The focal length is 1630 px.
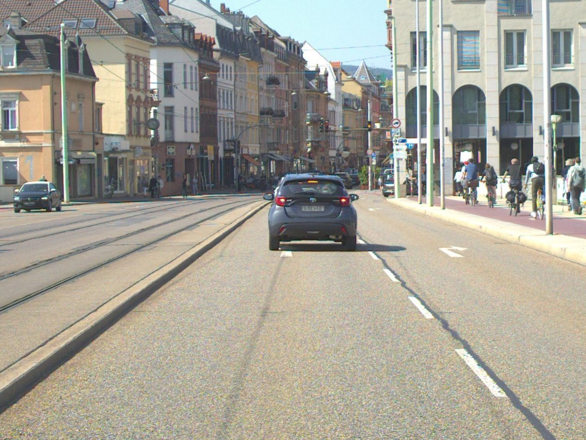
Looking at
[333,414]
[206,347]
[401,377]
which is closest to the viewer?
[333,414]

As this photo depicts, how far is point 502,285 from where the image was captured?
71.6ft

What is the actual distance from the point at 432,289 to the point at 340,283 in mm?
1874

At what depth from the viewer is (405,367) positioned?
12.6 metres

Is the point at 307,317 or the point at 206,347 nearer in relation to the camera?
the point at 206,347

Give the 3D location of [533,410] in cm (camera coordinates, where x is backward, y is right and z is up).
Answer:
(-1035, 153, -120)

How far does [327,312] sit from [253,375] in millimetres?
5578

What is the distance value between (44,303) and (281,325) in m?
3.16

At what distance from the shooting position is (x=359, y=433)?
9.42m

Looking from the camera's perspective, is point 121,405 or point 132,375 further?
point 132,375

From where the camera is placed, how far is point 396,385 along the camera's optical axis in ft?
38.1

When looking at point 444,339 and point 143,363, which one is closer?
point 143,363

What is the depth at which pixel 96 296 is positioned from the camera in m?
18.4

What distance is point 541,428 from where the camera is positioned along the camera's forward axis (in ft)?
31.3

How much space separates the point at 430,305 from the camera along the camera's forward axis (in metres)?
18.4

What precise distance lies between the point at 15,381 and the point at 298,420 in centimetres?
223

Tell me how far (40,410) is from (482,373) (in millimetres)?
3610

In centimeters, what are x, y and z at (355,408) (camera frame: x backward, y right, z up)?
(-1049, 40, -120)

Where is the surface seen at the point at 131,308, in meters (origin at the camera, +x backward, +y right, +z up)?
(-17.10, -1.69, -0.92)

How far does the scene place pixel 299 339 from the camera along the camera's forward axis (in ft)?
48.2

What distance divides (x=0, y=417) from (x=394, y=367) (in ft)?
12.1

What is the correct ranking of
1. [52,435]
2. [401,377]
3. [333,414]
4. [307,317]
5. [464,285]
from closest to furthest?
[52,435]
[333,414]
[401,377]
[307,317]
[464,285]

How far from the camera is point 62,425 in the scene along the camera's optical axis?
9750 millimetres
